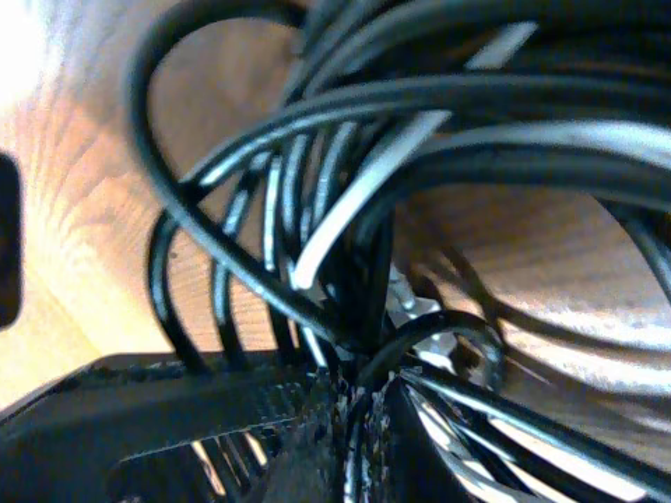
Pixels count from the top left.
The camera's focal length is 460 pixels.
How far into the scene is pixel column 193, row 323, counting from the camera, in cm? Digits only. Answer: 26.3
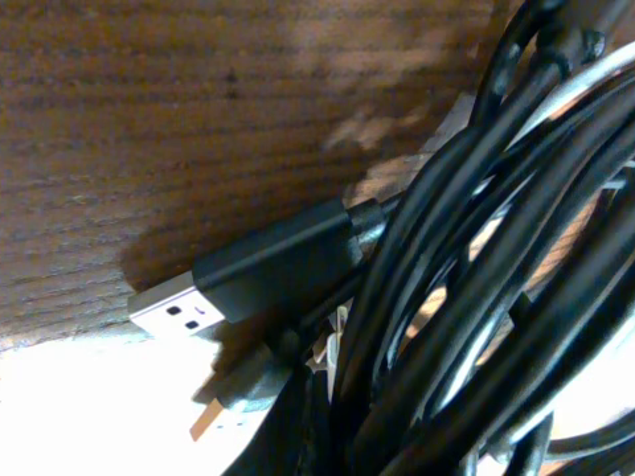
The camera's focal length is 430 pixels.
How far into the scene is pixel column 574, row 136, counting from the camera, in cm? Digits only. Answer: 6.1
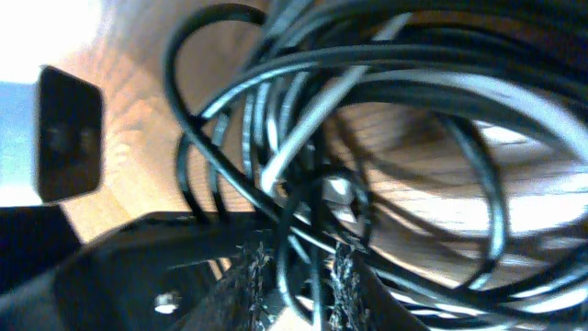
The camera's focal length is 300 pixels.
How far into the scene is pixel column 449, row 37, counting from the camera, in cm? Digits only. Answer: 6.8
